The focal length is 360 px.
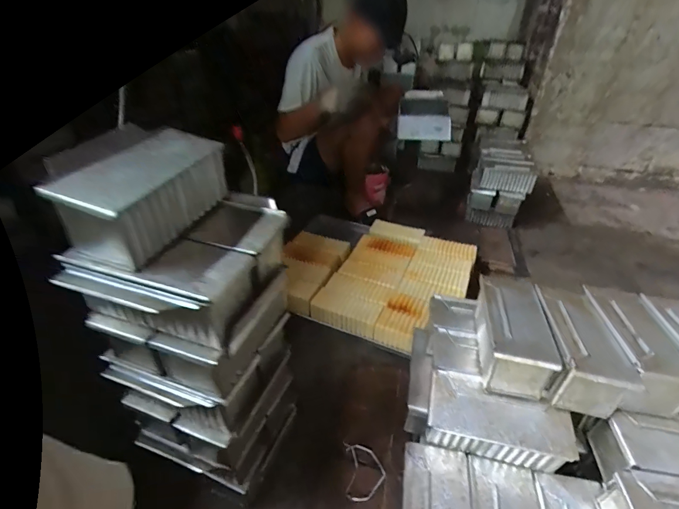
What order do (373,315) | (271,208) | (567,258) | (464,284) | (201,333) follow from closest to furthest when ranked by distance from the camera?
1. (201,333)
2. (271,208)
3. (373,315)
4. (464,284)
5. (567,258)

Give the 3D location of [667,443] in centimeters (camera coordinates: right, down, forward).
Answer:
(46.6, 26.8, 51.8)

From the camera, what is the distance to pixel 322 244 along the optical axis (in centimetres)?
126.9

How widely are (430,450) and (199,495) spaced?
1.429 ft

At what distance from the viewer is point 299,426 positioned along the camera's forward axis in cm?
78.9

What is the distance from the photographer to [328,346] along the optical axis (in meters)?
0.96

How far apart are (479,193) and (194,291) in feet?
4.47

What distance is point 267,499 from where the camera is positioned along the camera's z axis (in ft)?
2.25

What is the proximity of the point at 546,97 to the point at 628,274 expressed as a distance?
3.237 ft

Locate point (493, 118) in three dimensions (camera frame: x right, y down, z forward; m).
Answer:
(0.826, -0.728, 1.955)

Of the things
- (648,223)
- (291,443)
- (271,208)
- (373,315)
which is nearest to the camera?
(271,208)

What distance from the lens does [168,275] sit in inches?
15.81

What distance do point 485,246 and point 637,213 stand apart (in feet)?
2.97

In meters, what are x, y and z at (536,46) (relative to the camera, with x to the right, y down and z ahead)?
(1.199, -1.271, 2.222)

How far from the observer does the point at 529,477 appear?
1.863 feet

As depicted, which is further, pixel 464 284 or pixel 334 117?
pixel 334 117

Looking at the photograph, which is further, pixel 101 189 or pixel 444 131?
pixel 444 131

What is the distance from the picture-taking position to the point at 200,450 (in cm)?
58.8

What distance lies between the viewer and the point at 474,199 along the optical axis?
1.51m

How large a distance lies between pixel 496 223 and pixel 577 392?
110.9 centimetres

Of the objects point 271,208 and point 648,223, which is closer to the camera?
point 271,208

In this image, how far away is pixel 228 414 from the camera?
0.50m

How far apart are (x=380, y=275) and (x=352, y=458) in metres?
0.53
